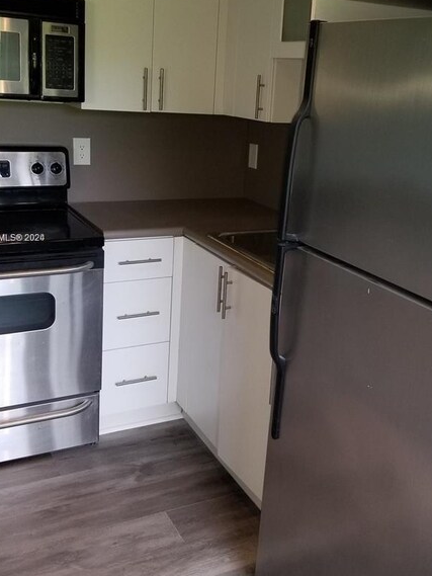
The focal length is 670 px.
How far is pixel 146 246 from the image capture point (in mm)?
2653

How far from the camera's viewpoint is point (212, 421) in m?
2.62

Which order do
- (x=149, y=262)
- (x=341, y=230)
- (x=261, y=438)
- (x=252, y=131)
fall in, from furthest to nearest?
1. (x=252, y=131)
2. (x=149, y=262)
3. (x=261, y=438)
4. (x=341, y=230)

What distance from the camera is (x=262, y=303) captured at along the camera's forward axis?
217 centimetres

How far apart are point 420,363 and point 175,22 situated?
78.4 inches

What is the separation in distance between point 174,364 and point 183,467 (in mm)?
421

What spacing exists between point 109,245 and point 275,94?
0.87 m

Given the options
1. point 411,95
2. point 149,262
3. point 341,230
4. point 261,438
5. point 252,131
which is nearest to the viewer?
point 411,95

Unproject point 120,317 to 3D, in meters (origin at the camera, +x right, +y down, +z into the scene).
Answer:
(-0.38, 0.11, 2.69)

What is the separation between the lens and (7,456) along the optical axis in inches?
103

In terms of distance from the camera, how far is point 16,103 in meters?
2.82

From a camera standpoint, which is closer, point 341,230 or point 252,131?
point 341,230

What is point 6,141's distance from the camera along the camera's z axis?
112 inches

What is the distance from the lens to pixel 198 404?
2.72 metres

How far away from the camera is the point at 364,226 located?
1417mm

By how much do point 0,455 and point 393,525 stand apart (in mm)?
1651

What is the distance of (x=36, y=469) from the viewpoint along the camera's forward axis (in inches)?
104

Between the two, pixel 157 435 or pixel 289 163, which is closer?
pixel 289 163

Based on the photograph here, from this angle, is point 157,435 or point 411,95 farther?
point 157,435

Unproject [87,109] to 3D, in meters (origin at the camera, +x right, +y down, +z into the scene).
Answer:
(-0.55, -0.77, 2.85)

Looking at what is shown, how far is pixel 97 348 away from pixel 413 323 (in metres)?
1.57

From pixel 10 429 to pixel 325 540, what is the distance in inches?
53.7

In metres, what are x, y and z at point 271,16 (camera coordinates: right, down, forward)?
(0.21, -1.04, 2.50)
